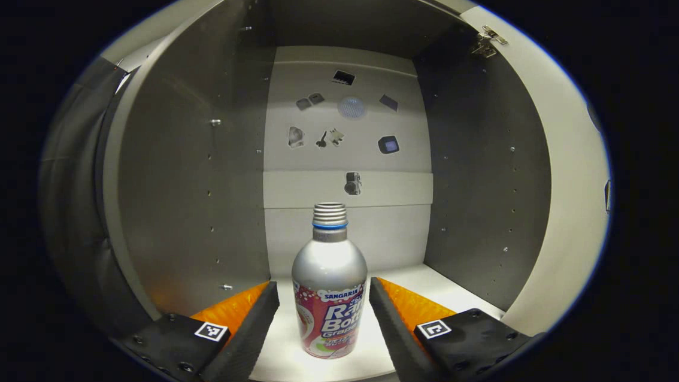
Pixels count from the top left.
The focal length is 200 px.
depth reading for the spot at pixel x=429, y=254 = 36.4 centimeters.
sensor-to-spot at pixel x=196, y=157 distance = 11.2 centimeters.
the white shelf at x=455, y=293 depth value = 24.7 centimeters.
